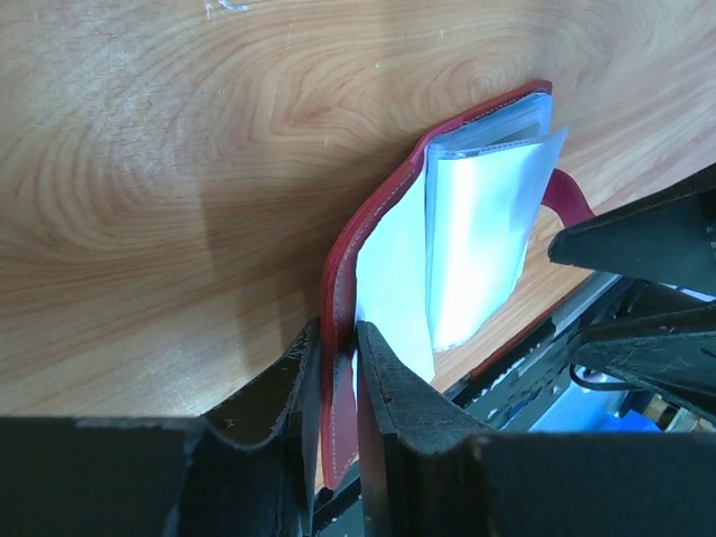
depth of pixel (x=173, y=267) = 0.12 m
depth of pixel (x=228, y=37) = 0.11 m
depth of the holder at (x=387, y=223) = 0.14 m
